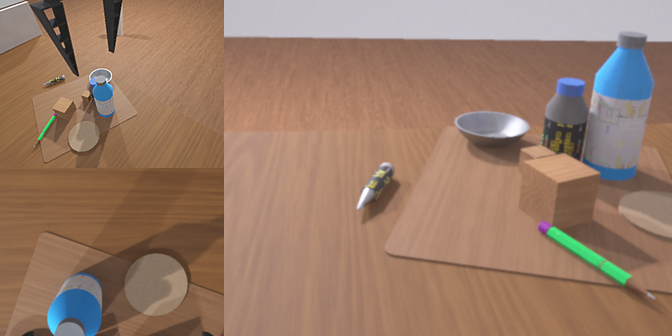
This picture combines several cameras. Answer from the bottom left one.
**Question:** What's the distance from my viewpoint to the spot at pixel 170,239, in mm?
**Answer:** 420mm from the camera.

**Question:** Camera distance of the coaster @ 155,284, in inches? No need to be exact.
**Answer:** I'd say 17in.

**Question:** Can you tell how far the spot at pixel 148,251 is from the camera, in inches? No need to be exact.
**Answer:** 17in, roughly.

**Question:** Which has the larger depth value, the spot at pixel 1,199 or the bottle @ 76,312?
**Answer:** My answer is the spot at pixel 1,199.

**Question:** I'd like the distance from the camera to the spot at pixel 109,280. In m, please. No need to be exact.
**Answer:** Roughly 0.42m from the viewpoint.

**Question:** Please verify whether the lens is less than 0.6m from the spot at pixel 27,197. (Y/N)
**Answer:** Y

